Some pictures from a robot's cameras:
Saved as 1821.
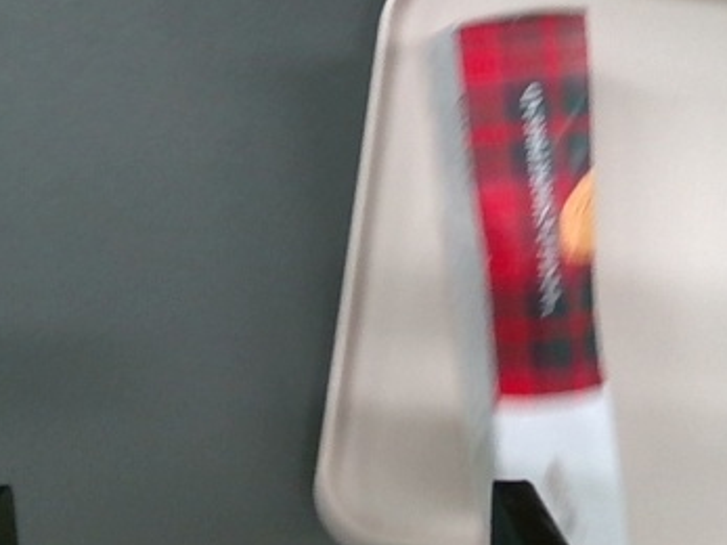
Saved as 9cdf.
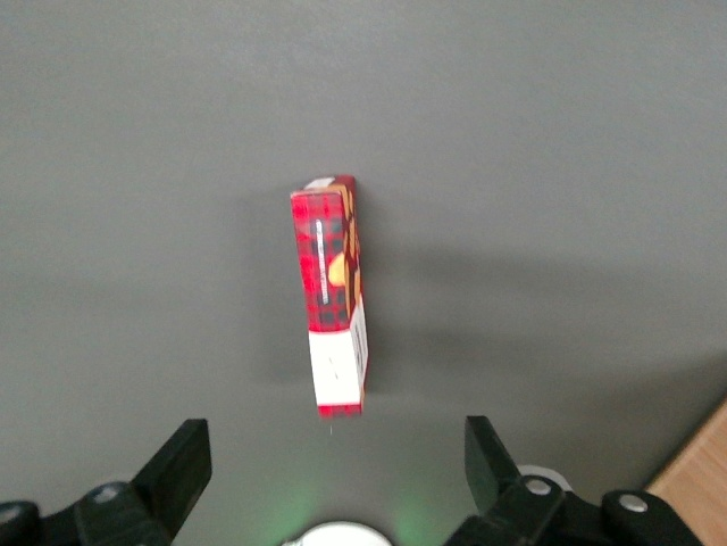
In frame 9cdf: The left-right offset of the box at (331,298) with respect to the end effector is 1.6cm left.
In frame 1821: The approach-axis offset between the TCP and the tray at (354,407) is 19.5cm.
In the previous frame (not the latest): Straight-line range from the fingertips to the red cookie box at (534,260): 17.4cm.
